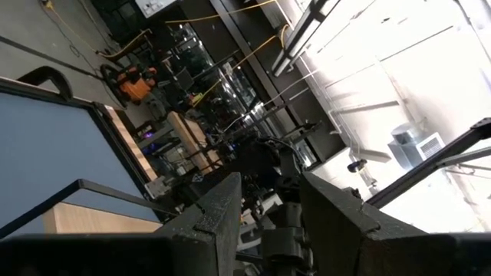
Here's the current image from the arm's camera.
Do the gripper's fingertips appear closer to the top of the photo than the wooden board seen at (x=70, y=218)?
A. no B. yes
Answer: B
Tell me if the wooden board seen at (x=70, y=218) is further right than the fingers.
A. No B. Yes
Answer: A
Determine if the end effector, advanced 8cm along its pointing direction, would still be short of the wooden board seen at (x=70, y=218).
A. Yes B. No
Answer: A
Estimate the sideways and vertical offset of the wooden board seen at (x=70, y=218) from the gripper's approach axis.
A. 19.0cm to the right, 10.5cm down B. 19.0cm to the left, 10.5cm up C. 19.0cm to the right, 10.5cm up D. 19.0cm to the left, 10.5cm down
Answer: D
